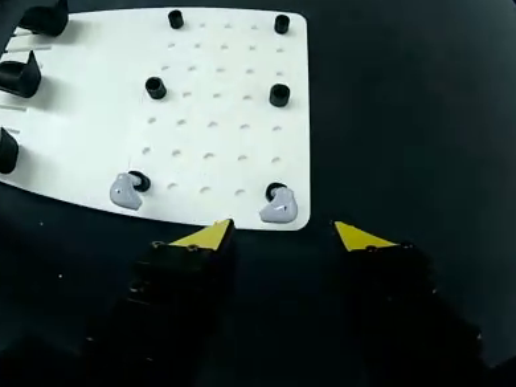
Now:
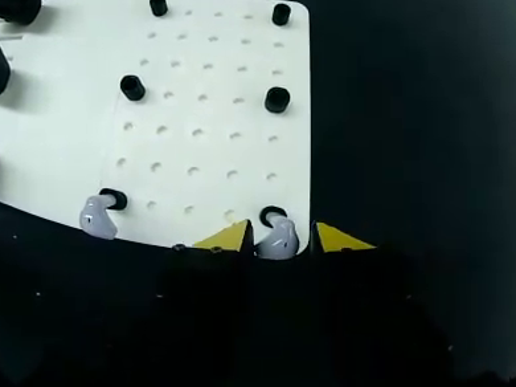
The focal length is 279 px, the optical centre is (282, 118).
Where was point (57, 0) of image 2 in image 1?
[81, 15]
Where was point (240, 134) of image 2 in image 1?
[248, 125]
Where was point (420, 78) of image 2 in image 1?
[410, 75]
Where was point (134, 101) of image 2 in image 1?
[157, 99]
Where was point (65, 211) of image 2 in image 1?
[92, 195]
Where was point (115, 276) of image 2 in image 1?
[136, 253]
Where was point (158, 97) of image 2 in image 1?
[177, 96]
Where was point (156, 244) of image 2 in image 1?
[175, 221]
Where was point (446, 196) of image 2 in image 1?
[439, 180]
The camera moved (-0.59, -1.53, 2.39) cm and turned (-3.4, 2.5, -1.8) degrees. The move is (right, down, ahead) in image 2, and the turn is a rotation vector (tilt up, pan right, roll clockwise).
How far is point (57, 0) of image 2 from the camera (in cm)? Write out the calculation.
Match in image 1: (81, 15)
Lens distortion: too large to triangulate
Depth ≈ 15.6 cm
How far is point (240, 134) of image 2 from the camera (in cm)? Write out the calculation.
Match in image 1: (248, 125)
Lens distortion: small
Corrected for the turn = (248, 125) rotated by (3.4, -2.5, 1.8) degrees = (236, 107)
Parallax in y = 107 - 134 = -27 px
Pixels from centre = 107 - 118 = -11 px
Depth = (focal length * move down - pixels from centre * move ahead) / parallax = (279 * (-1.53) - (-11) * 2.39) / (-27) = (-426.87 - (-26.29)) / (-27) = -400.58 / (-27) = 14.8 cm
